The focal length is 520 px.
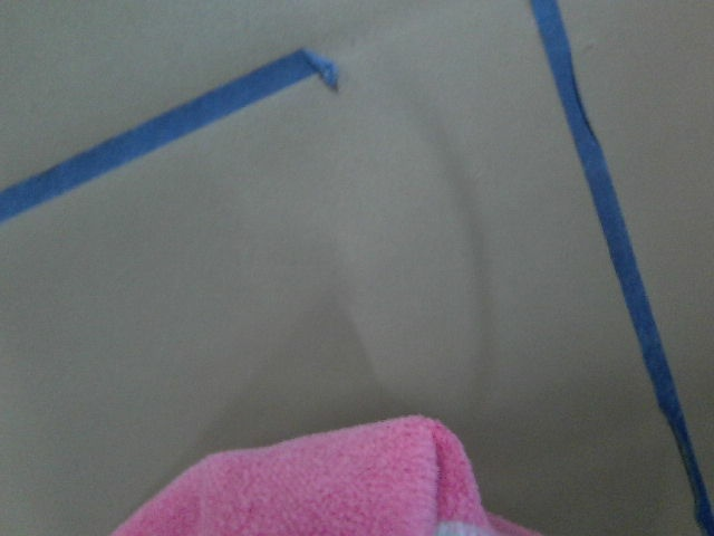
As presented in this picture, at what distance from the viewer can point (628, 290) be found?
0.22 meters

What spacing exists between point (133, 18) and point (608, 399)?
242mm

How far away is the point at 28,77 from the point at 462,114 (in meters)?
0.15

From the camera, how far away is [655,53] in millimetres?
200

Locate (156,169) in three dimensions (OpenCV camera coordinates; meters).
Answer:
(-0.074, -0.035, 0.188)

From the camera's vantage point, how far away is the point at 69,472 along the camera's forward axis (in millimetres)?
207

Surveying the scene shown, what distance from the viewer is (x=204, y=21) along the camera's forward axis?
0.18m

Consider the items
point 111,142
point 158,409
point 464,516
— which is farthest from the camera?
point 158,409

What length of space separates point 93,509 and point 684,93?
0.958 feet

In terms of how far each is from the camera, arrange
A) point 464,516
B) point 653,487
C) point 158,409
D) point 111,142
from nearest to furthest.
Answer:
point 464,516 < point 111,142 < point 158,409 < point 653,487

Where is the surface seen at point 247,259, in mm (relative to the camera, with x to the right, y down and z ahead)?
(-43, -3, 198)

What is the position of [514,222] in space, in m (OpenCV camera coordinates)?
(0.063, -0.017, 0.207)

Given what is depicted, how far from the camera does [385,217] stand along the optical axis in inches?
7.90

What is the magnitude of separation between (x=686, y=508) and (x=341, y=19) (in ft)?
0.87

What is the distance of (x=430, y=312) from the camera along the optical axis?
210 millimetres

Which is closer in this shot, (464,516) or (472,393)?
(464,516)

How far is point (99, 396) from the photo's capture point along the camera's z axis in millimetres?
202

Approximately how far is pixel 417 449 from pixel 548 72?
0.15 m

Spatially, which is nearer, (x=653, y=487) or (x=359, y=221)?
(x=359, y=221)

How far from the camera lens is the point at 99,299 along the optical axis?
195 mm

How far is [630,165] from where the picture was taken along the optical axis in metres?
0.21

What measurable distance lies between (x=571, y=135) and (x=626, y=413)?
125 millimetres
